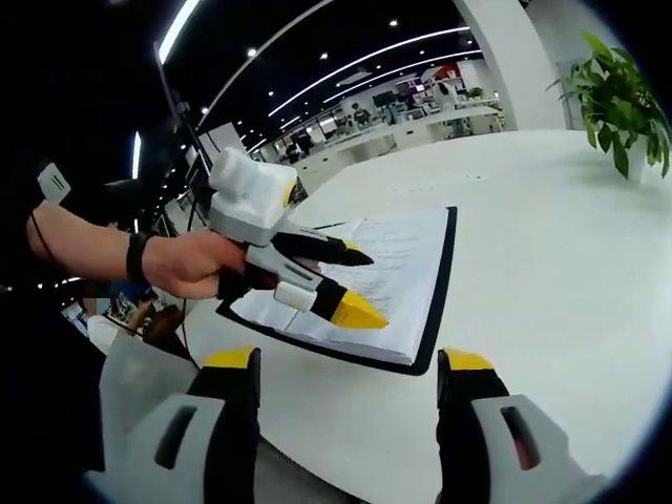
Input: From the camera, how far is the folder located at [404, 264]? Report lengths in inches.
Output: 11.9 in
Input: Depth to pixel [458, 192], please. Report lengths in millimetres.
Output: 419 mm
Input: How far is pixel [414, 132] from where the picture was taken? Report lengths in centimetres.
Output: 198.5 cm
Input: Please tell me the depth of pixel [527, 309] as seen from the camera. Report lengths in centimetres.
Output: 16.5 cm
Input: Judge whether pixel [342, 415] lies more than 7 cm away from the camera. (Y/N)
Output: Y
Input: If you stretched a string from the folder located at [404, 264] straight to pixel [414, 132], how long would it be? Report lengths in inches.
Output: 87.7 in
